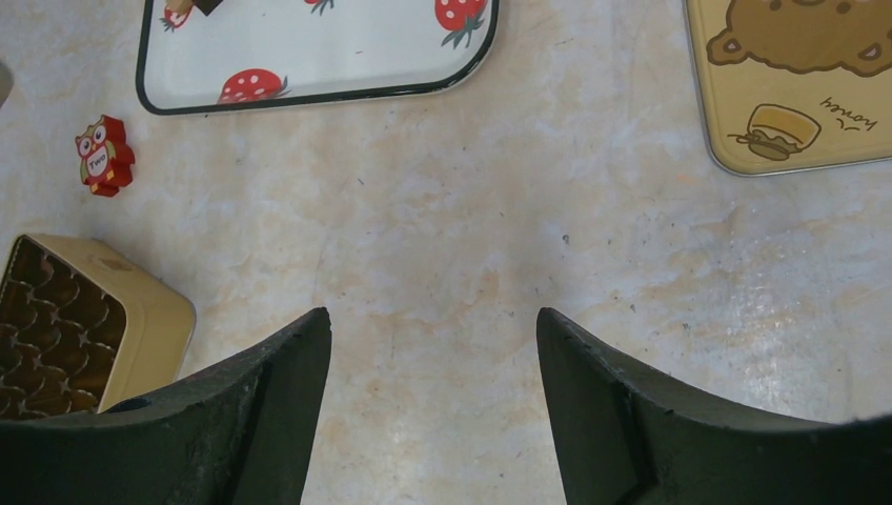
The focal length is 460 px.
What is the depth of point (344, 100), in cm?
33.7
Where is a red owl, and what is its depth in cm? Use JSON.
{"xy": [106, 155], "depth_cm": 43.2}
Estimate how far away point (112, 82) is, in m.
0.468
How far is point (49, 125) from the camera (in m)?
0.504
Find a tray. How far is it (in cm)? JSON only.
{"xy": [274, 53], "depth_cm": 38.3}
